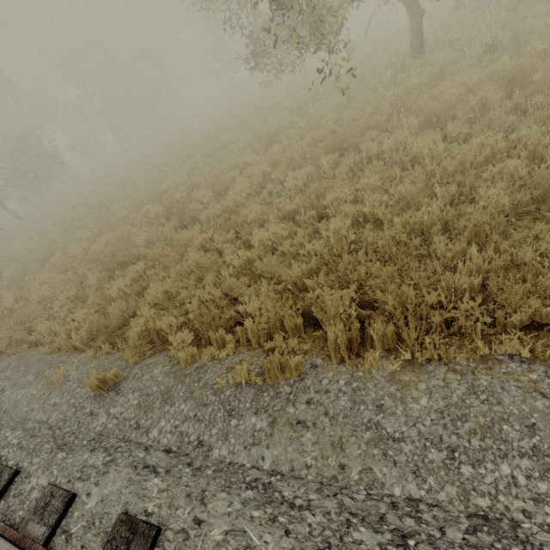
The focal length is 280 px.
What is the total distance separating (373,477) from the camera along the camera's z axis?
6.82 feet

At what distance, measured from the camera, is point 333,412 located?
99.1 inches

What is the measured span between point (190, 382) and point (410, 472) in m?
2.53

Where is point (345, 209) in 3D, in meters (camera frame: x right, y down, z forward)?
(1.31, -1.23, 5.16)

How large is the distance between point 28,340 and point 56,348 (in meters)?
1.69

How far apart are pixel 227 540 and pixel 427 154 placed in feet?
20.9

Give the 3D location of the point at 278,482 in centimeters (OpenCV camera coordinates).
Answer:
(3, 171, 227)

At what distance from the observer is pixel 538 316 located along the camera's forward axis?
2.82m

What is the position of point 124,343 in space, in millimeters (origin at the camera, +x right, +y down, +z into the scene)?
(-2440, 1105, 4449)

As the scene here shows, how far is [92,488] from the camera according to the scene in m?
2.81

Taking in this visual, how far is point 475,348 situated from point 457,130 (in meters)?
5.27

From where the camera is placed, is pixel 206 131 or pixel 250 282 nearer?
pixel 250 282

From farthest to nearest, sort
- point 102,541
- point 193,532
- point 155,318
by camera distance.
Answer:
point 155,318 → point 102,541 → point 193,532

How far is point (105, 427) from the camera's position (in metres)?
3.50

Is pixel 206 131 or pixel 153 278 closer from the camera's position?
pixel 153 278

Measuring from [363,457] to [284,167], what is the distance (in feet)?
22.8

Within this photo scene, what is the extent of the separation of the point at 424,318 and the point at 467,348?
1.57 ft

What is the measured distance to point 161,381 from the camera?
369cm

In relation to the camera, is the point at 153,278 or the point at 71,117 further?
the point at 71,117

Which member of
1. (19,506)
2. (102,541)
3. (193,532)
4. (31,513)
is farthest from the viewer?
(19,506)

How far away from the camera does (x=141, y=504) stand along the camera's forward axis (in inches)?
98.1

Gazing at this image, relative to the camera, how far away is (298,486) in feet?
7.20

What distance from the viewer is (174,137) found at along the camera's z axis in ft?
70.4
